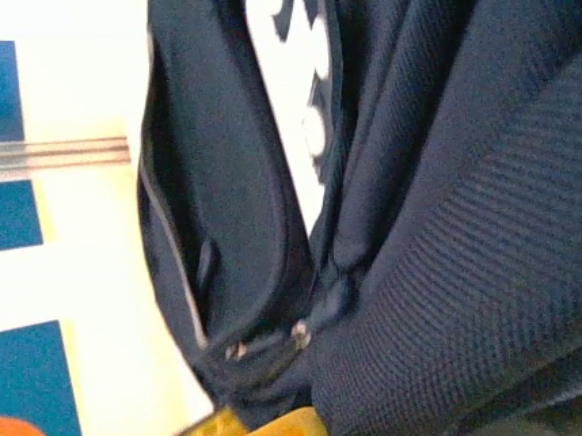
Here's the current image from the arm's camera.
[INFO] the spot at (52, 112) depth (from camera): 713 mm
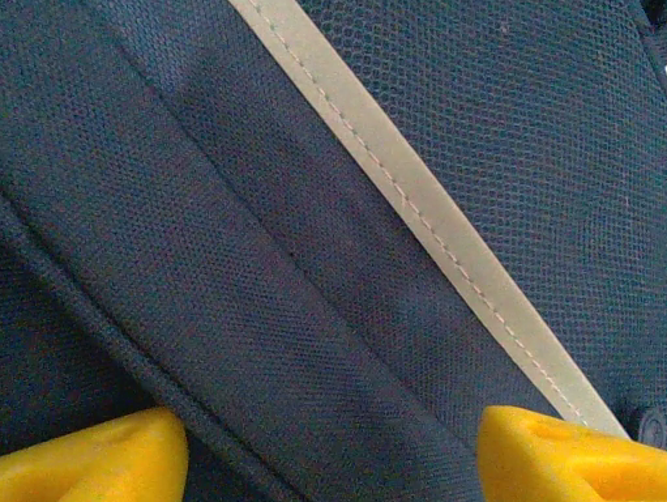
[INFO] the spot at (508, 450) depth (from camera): 80 mm
